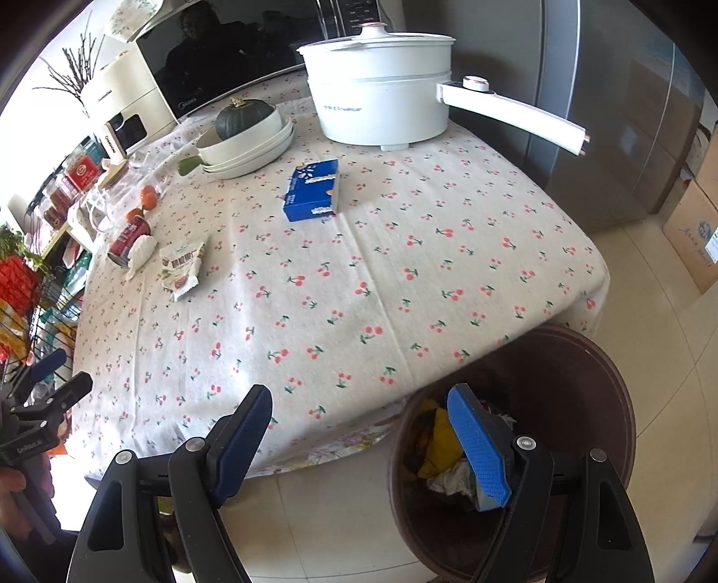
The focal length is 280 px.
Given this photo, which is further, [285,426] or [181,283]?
[181,283]

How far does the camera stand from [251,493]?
44.6 cm

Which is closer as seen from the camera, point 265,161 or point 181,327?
point 181,327

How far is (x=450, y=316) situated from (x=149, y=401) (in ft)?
1.039

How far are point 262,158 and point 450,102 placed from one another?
11.38 inches

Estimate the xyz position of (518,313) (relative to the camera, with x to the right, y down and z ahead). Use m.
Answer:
(0.132, -0.002, 0.205)

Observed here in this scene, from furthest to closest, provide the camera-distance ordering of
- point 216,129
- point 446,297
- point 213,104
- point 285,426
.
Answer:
point 213,104 > point 216,129 > point 446,297 > point 285,426

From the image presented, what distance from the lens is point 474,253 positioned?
24.1 cm

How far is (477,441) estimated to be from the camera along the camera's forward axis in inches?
3.10

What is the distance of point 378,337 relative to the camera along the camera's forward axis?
21.4 cm

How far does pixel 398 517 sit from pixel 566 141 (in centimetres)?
42.8

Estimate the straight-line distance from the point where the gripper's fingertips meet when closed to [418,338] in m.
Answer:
0.092

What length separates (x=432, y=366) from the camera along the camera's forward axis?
0.196 meters

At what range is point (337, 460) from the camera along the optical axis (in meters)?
0.456

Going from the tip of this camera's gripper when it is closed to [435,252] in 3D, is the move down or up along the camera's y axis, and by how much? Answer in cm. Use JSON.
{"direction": "up", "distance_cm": 9.5}

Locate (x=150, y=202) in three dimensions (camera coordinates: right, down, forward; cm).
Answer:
(-42.8, -23.0, 40.5)

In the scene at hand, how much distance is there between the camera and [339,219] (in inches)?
11.33

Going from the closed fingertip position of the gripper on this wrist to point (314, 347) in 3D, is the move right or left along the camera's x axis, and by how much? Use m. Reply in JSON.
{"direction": "left", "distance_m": 0.038}

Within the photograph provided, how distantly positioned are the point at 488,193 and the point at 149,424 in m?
0.460

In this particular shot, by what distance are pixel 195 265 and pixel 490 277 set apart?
1.022 ft

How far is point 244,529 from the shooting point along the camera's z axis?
407mm

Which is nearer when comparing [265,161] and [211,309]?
[211,309]

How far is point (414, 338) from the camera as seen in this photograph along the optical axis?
0.208m

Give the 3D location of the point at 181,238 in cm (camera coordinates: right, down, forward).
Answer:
(-27.1, -11.6, 34.1)

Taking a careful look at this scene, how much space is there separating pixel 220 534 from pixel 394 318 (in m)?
0.194

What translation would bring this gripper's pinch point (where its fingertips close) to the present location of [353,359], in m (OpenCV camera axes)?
(-0.007, -0.003, 0.078)

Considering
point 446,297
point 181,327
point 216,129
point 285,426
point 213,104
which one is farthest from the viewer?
point 213,104
